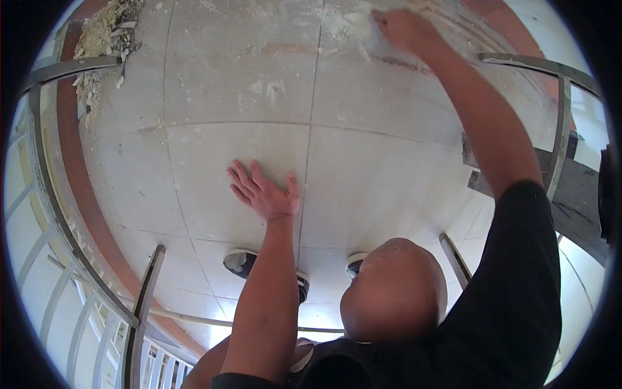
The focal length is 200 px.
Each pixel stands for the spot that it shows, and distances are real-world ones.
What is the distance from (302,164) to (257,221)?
0.17 m

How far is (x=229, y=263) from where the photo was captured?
1.479 feet

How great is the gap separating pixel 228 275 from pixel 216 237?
0.15 m

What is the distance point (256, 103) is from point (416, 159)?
14.00 inches

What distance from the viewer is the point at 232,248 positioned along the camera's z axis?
0.48 meters

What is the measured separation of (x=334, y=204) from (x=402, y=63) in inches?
13.09

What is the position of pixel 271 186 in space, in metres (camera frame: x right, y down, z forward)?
(-0.072, -0.017, 0.364)

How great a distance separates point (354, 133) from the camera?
36.1 cm

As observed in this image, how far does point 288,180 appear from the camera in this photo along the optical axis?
375 millimetres

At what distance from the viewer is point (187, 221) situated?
0.43m

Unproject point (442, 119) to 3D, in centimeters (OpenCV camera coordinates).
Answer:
(28.8, -16.7, 34.6)

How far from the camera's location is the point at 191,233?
0.45m

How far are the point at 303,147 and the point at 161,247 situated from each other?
0.51 meters

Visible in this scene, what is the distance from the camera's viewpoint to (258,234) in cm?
46.0

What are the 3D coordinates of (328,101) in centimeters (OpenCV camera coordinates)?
(3.2, -16.8, 32.6)

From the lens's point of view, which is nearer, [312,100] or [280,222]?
[312,100]

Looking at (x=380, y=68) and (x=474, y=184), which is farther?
(x=474, y=184)

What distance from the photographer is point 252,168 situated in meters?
0.36

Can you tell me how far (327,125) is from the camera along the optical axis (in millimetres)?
348

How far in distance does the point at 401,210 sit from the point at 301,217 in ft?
0.81
